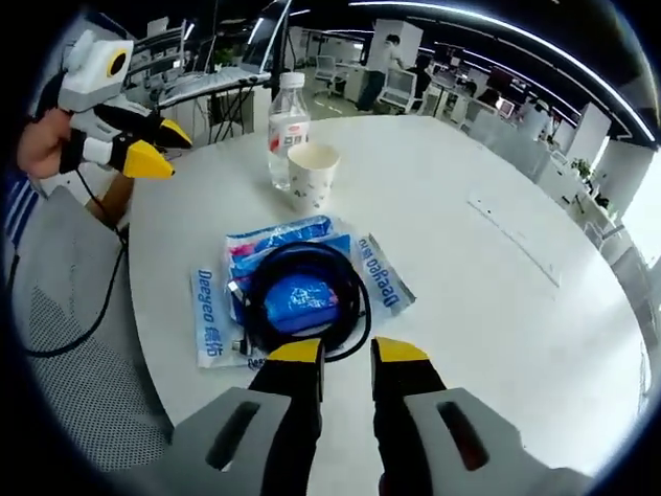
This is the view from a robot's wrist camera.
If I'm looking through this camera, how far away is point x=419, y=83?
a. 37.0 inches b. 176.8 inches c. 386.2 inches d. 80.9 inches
d. 80.9 inches
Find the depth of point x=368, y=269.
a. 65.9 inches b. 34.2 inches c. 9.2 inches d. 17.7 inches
c. 9.2 inches
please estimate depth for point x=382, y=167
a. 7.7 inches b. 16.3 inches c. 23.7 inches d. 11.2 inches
b. 16.3 inches
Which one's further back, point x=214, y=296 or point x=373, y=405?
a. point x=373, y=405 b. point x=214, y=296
b. point x=214, y=296
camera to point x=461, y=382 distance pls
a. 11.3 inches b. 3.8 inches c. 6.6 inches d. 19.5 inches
c. 6.6 inches
